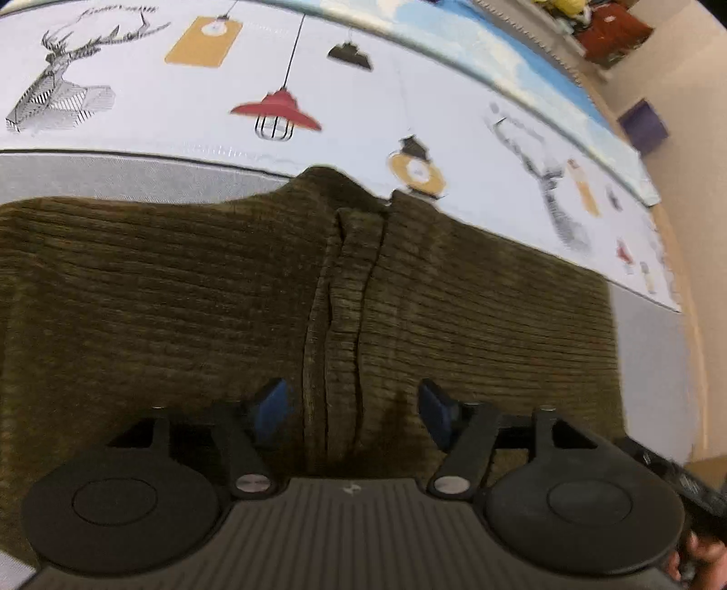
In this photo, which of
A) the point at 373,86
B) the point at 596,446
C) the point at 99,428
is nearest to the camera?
the point at 596,446

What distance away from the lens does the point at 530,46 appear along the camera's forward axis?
81.3 cm

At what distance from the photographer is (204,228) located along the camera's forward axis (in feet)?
0.537

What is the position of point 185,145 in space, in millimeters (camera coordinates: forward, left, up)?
(215, 133, 121)

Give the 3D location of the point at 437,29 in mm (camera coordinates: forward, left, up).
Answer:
(461, -148, 509)

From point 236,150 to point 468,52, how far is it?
0.513 m

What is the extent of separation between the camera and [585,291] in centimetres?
25.6

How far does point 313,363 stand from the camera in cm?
17.8

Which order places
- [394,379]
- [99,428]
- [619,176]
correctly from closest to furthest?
[99,428] < [394,379] < [619,176]

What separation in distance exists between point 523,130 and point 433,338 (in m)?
0.462

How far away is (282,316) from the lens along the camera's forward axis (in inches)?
6.97

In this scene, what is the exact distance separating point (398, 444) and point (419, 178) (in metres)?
0.237

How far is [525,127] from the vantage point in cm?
46.3

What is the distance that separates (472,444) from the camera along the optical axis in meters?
0.075

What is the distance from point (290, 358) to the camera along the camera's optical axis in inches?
6.91

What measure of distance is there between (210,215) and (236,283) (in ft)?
0.136

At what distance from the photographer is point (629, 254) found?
0.493 m

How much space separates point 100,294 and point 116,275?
0.013 metres

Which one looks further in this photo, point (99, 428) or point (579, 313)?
point (579, 313)

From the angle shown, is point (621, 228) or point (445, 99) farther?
point (621, 228)

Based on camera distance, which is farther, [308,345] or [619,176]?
[619,176]

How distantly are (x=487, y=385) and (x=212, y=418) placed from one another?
17.3 centimetres

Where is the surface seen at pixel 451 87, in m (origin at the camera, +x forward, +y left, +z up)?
(0.406, -0.136, 0.314)
